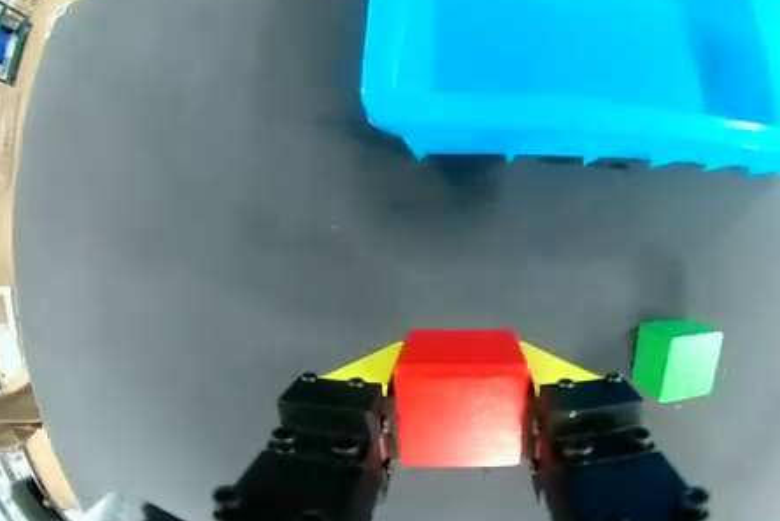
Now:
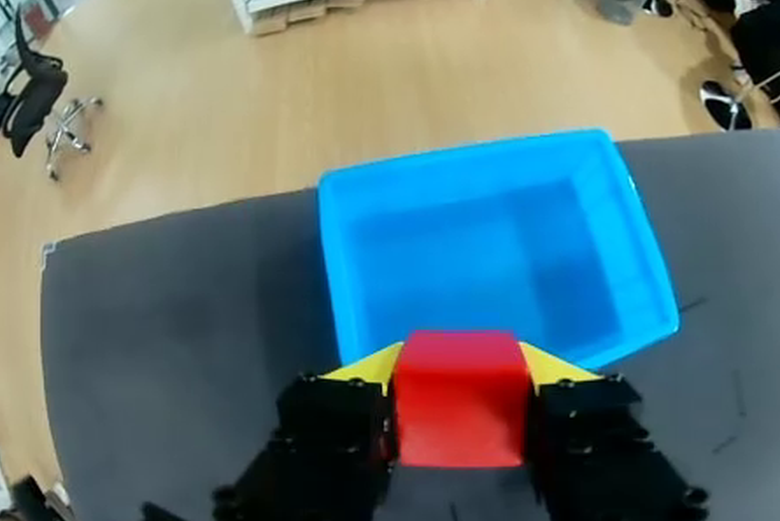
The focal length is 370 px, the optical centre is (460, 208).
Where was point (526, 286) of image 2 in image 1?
[677, 48]
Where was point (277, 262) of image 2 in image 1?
out of view
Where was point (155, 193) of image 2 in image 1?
hidden
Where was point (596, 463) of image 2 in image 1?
on the gripper
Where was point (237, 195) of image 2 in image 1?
hidden
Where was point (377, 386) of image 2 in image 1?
on the gripper
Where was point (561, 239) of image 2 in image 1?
[721, 17]
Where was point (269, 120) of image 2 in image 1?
out of view
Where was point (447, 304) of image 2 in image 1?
[563, 28]
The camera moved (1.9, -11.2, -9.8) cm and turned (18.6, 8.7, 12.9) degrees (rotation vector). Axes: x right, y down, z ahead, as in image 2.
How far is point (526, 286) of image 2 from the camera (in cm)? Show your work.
Same point in image 1: (677, 48)
Lens distortion: too large to triangulate
Depth: about 29.2 cm
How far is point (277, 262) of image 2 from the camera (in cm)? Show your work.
Same point in image 1: out of view, so can't triangulate
Depth: about 28.5 cm
